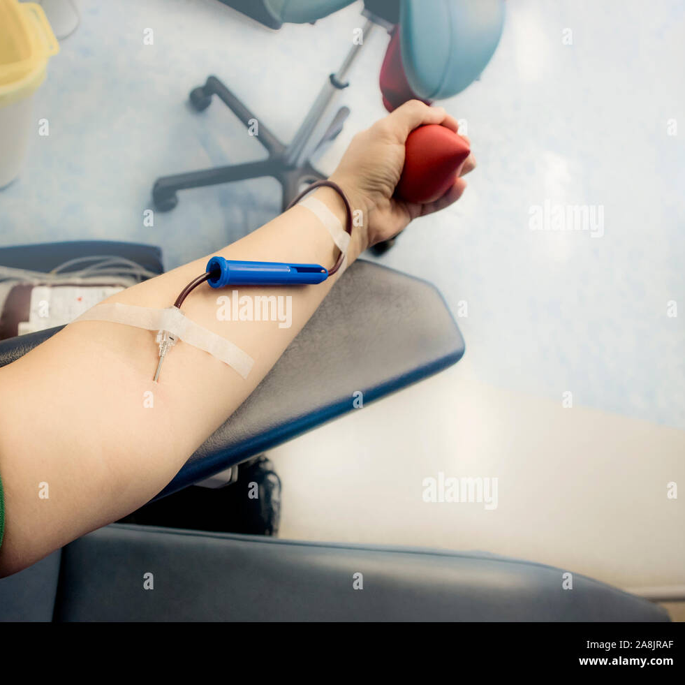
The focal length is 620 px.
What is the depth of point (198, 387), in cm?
33.0
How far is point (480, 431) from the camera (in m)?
0.597
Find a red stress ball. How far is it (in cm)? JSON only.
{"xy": [431, 163], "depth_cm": 43.1}
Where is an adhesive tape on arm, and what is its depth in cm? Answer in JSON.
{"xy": [175, 327], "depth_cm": 33.0}
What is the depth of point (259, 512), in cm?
56.1
